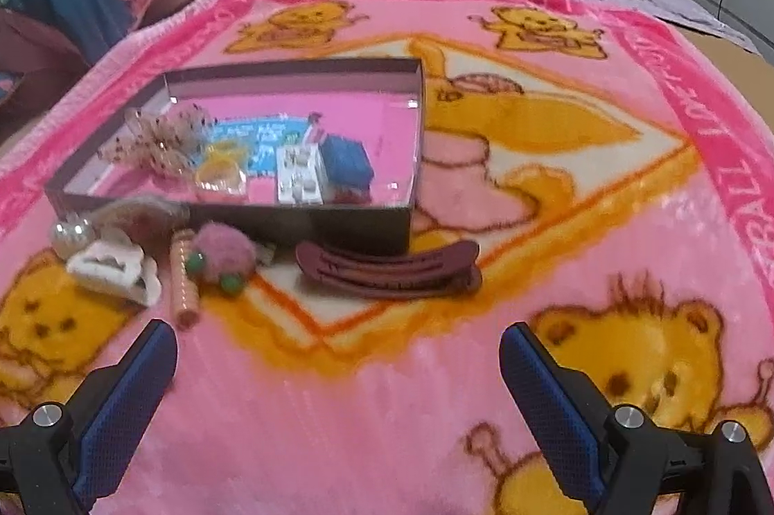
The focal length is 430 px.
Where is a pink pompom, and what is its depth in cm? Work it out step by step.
Position in the image: (228, 252)
Opposite edges: (203, 254), (255, 247)
Apparent size = sqrt((255 - 203)**2 + (254 - 247)**2) = 52 px
Real size ~ 3.2 cm
Distance from the camera = focal length * real size / apparent size = 430 * 3.2 / 52 = 26.5 cm
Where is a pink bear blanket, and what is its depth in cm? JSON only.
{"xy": [339, 480], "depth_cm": 16.7}
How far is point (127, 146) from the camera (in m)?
0.34
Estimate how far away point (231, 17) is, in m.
0.69
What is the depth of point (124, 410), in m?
0.08
